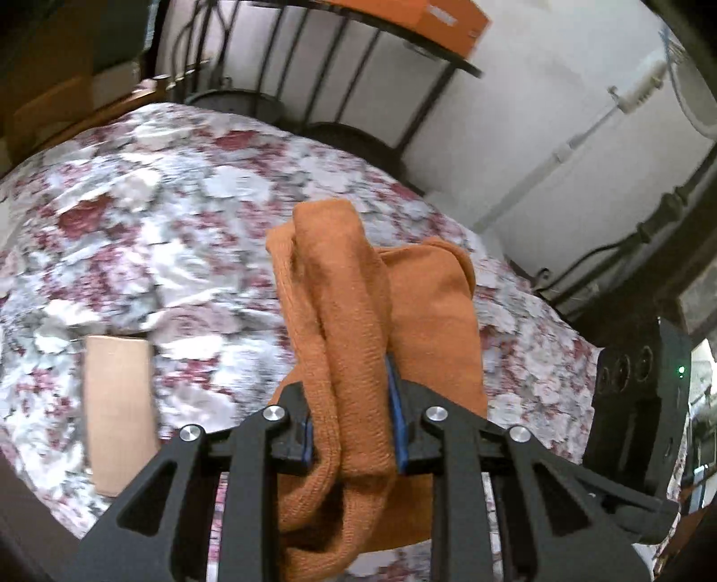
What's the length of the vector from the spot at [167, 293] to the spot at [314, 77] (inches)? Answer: ~32.7 in
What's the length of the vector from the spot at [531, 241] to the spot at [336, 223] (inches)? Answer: ~40.9 in
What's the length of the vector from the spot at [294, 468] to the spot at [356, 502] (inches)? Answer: ~1.3 in
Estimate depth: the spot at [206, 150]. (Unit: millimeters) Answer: ~385 mm
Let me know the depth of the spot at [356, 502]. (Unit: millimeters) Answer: ~78 mm
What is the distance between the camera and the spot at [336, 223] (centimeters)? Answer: ~10.7 cm
